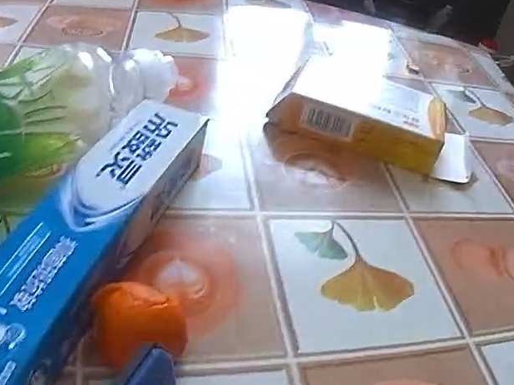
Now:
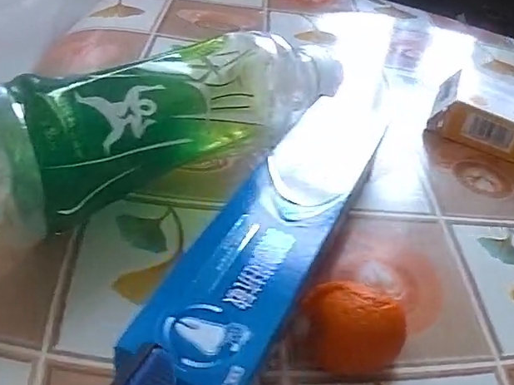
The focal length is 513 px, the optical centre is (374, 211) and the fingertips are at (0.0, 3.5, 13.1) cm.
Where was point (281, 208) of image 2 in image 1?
[77, 213]
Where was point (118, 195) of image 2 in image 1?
out of view
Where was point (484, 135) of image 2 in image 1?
[321, 126]
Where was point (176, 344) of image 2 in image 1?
out of view
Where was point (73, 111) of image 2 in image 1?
out of view
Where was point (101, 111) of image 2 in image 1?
out of view
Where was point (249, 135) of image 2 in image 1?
[66, 144]
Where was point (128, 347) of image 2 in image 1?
out of view
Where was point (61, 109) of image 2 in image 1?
out of view
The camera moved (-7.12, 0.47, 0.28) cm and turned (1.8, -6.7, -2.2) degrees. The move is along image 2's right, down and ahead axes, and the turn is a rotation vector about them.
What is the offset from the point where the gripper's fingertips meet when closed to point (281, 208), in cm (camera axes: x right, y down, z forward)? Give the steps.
Match in image 1: (77, 213)
Lens distortion: too large to triangulate
Depth by eye ≈ 21.7 cm
Right of the camera = (x - centre x) · depth / focal length = (281 - 374) · 21.7 / 513 = -3.9 cm
Down from the camera = (y - centre y) · depth / focal length = (208 - 211) · 21.7 / 513 = -0.1 cm
From the fingertips = (right, down, depth) - fingertips = (-3.9, -0.1, 21.7) - (0.0, 3.5, 13.1) = (-3.9, -3.6, 8.6) cm
Would the fingertips close on that exact spot? no
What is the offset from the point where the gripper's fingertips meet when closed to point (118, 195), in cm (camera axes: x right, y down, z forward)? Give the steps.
Match in image 1: out of view, so can't triangulate
Depth by eye ≈ 20.5 cm
Right of the camera ≈ -11.2 cm
Down from the camera ≈ -0.7 cm
From the fingertips = (right, down, depth) - fingertips = (-11.2, -0.7, 20.5) - (0.0, 3.5, 13.1) = (-11.2, -4.2, 7.4) cm
Would the fingertips close on that exact spot? no
